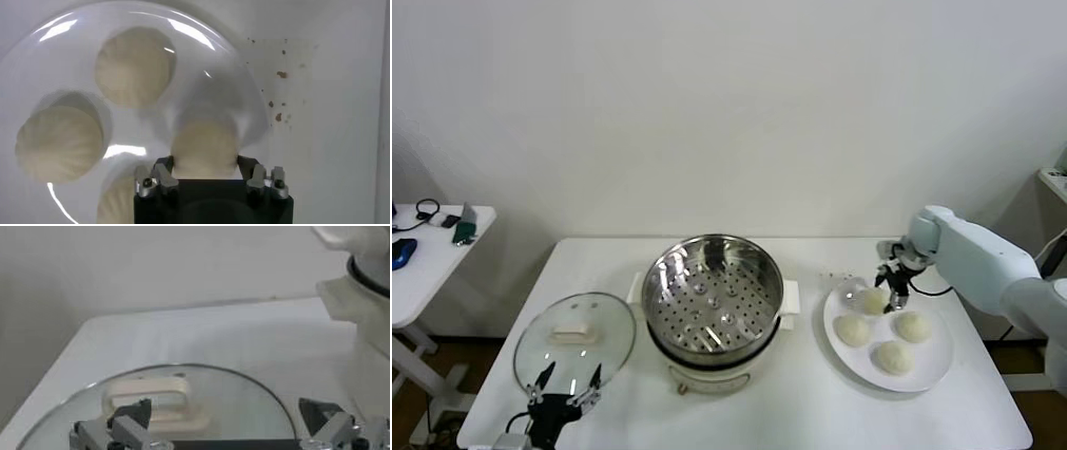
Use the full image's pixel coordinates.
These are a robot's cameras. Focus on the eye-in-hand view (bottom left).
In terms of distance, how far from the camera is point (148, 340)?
592 millimetres

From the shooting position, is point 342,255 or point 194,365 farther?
point 342,255

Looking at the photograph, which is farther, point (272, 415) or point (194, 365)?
point (194, 365)

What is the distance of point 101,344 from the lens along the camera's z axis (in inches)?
23.52

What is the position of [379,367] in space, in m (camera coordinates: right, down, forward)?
(0.158, 0.025, 0.310)

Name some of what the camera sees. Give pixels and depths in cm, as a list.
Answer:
- cover (182, 412): 36.0 cm

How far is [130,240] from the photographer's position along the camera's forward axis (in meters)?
0.652

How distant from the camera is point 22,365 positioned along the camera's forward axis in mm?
778

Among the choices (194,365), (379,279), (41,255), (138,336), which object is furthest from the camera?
(41,255)

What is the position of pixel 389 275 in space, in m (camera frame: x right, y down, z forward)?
(0.148, -0.047, 0.272)

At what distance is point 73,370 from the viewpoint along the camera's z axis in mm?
532

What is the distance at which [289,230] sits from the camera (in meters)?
0.633

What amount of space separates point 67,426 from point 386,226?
368 mm

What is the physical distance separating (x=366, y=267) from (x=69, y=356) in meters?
0.443

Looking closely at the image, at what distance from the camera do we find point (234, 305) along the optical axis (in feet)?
2.248

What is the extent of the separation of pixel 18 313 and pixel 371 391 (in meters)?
0.648

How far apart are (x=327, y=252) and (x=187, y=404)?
0.439 m

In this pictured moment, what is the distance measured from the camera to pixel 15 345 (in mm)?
758
